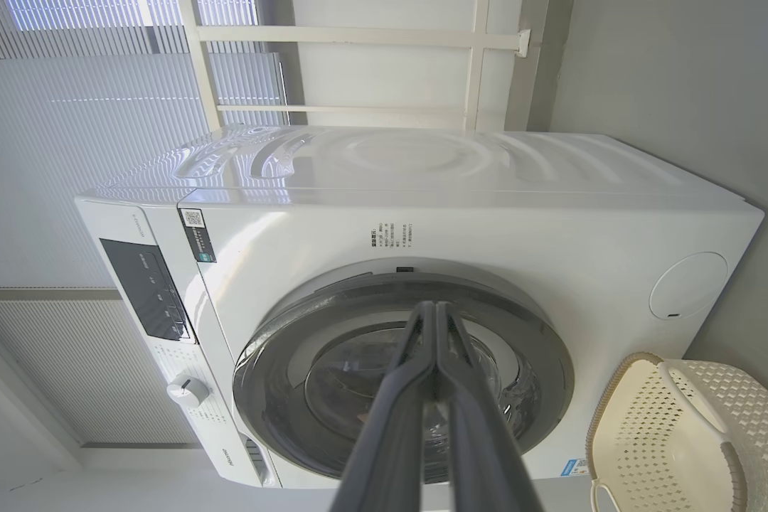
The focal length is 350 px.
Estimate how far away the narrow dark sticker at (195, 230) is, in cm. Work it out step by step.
True span ≈ 6.1 cm
Edges: (189, 208), (206, 262)
Span in pixels = √((206 − 189)² + (262 − 208)²) = 57 px
Depth = focal length × true span / span in pixels = 350 × 6.1 / 57 = 37.5 cm
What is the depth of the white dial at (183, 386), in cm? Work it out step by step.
True span ≈ 5.0 cm
Edges: (175, 378), (200, 403)
Span in pixels = √((200 − 175)² + (403 − 378)²) = 35 px
Depth = focal length × true span / span in pixels = 350 × 5.0 / 35 = 50.0 cm
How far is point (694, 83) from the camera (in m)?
0.50
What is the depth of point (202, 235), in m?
0.37
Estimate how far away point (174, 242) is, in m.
0.37
